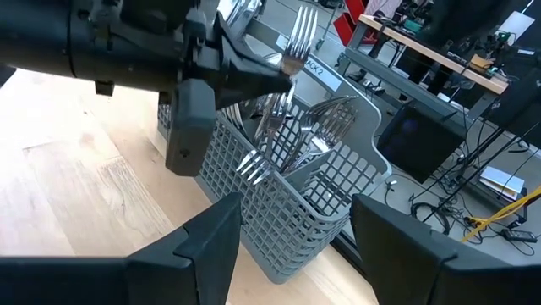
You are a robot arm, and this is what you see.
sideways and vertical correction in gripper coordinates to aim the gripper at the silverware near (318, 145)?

4.0cm to the right; 4.2cm down

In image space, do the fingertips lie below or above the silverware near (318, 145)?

below

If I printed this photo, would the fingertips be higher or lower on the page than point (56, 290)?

higher

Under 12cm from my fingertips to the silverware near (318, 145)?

no

